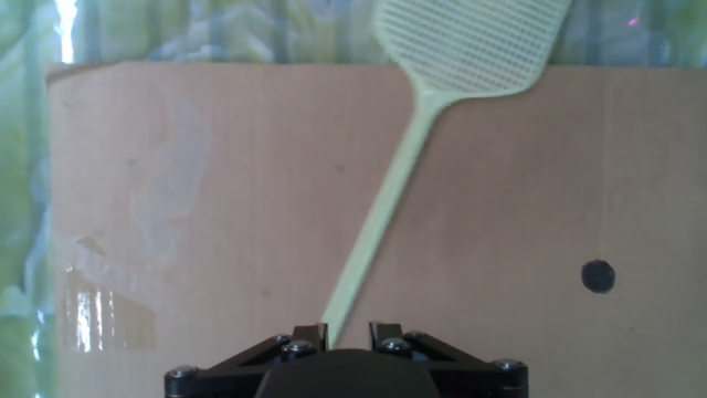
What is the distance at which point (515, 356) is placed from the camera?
32.2 cm

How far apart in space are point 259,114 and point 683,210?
0.895 feet

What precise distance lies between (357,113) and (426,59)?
5.5cm

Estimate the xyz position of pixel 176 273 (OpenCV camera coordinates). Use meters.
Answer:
(-0.115, 0.050, 0.320)

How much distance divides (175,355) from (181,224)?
0.085 meters

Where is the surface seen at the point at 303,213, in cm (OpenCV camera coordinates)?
(-3.4, 1.2, 31.7)

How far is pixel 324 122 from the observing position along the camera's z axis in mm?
313

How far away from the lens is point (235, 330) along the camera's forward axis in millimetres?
321

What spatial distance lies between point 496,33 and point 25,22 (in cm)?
29.6

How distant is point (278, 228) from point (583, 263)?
195 mm

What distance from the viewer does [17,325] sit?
1.072ft

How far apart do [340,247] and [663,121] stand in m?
0.216

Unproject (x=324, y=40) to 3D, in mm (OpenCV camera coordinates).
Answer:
(-20, -97, 314)

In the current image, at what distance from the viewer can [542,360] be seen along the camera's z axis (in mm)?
322

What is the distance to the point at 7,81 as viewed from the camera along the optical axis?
0.317 meters

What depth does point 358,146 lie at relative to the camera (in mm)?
314

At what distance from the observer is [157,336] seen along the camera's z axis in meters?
0.323

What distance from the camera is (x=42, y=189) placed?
1.052 feet
